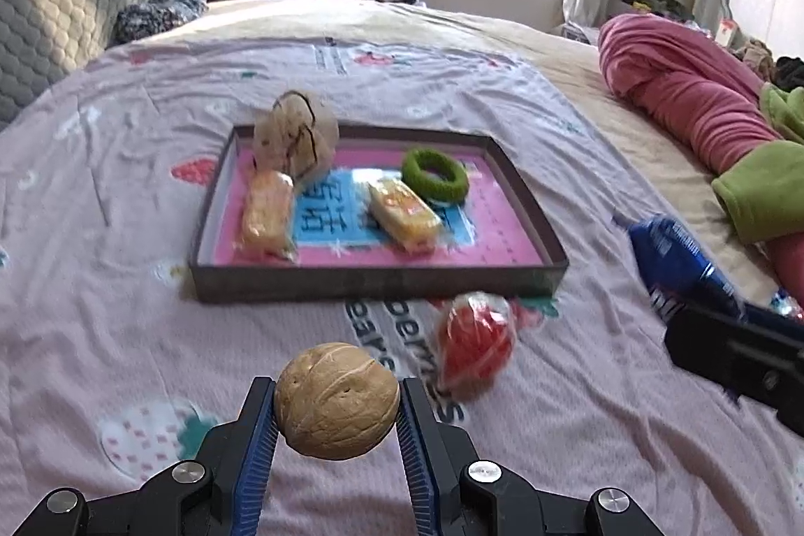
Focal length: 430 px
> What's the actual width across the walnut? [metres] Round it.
about 0.03 meters
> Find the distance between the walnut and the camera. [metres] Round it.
about 0.10 meters
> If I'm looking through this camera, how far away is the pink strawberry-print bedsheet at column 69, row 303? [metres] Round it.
about 0.29 meters
